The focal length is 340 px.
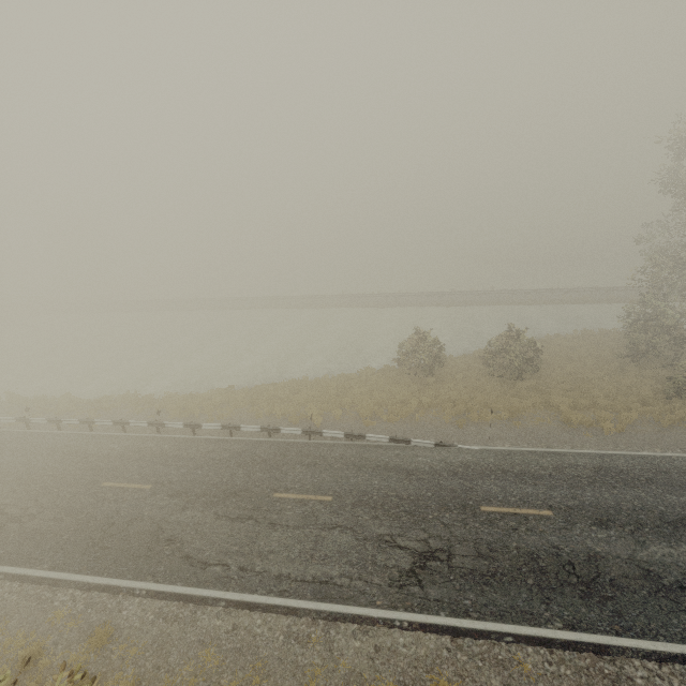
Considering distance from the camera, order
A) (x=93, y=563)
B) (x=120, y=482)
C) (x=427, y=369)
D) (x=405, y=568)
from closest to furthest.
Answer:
(x=405, y=568) < (x=93, y=563) < (x=120, y=482) < (x=427, y=369)

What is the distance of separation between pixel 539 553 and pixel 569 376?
13.5 meters

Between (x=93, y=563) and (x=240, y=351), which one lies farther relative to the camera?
(x=240, y=351)

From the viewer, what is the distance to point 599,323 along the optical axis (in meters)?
31.6

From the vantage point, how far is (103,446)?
661 inches

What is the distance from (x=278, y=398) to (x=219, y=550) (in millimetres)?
10837

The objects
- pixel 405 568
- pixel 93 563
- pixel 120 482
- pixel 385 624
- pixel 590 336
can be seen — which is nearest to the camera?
pixel 385 624

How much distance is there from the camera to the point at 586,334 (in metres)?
27.1

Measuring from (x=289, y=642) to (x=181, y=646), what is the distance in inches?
107

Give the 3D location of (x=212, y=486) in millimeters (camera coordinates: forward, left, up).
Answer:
(13570, 5152, -5661)

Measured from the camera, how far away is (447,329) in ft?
108

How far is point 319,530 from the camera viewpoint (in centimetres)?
1130

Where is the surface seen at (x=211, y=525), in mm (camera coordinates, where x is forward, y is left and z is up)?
(11758, 4501, -6265)

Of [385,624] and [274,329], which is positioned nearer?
[385,624]

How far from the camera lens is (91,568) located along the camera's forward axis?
1061cm

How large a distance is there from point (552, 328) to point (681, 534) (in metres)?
23.5

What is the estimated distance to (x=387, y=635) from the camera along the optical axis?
27.9 feet

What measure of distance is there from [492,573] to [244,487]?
29.2 feet

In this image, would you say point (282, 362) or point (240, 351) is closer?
point (282, 362)

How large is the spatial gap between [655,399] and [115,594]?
24872 mm

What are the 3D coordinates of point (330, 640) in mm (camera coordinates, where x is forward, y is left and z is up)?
(8500, 305, -7371)
